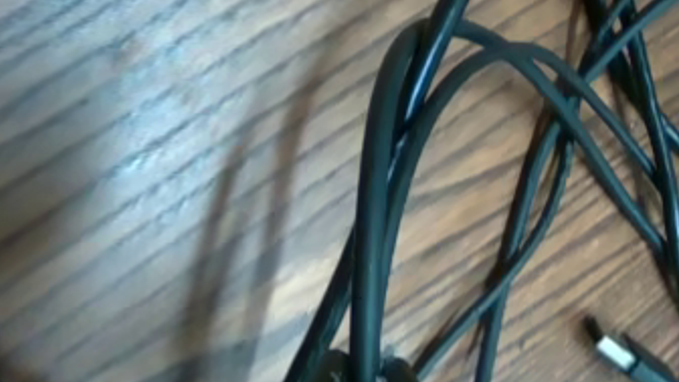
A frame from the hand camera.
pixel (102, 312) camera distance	137 mm
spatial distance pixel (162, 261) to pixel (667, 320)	159 mm
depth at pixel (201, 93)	142 mm
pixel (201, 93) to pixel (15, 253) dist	48 mm
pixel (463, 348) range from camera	174 mm
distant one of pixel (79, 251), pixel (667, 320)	pixel (667, 320)
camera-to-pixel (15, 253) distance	129 mm
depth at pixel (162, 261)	141 mm
